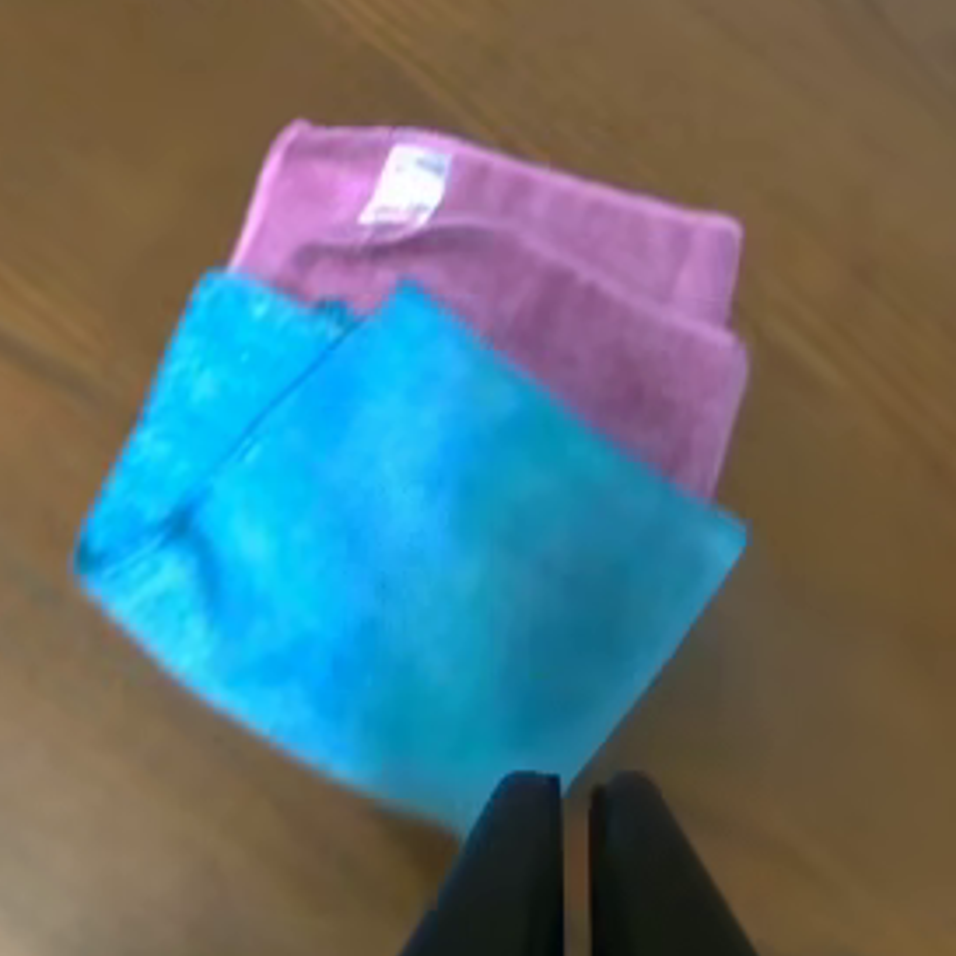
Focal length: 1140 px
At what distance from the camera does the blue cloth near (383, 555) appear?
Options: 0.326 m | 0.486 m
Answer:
0.326 m
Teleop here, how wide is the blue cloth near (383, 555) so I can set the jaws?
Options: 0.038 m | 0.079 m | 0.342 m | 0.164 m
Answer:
0.164 m
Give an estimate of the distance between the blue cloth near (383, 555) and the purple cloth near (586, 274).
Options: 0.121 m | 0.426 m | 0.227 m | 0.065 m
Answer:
0.121 m
